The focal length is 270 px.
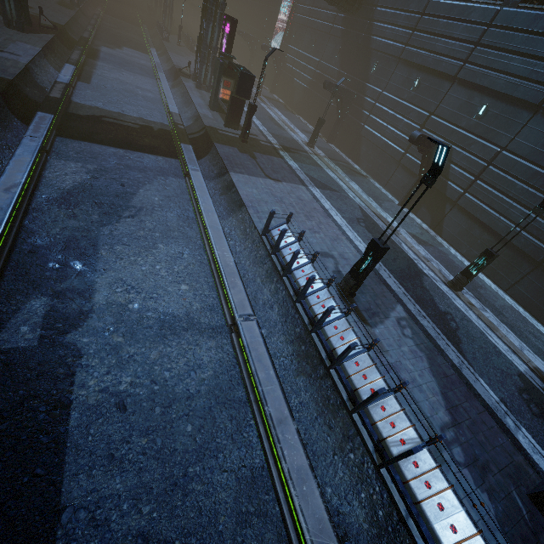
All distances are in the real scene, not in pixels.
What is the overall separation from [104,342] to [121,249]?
149 inches

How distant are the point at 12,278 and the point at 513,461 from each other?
1480 cm

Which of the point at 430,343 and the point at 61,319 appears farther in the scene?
the point at 430,343

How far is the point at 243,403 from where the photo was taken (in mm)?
7242

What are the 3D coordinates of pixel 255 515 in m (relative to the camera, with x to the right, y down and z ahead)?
(-0.35, 5.07, 5.66)

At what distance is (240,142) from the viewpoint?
1916 cm

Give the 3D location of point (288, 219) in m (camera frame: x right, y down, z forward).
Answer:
(0.68, -2.15, 11.18)

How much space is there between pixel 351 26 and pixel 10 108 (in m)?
29.4

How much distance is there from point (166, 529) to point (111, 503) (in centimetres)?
112

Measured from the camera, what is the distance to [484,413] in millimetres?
8500

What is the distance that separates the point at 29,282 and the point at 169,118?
56.4 feet

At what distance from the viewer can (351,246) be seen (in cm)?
1351

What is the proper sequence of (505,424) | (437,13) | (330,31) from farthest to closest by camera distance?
(330,31) → (437,13) → (505,424)

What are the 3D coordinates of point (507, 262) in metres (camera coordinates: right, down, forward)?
(13.89, -0.58, 16.02)

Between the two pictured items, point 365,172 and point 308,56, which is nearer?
point 365,172

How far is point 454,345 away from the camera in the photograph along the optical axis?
1053 cm

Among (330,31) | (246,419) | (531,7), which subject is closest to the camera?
(246,419)

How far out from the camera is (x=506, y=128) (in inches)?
634

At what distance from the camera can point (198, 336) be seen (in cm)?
822

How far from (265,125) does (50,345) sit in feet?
80.2

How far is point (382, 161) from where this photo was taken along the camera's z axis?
23703 millimetres

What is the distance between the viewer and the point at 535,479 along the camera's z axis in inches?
291
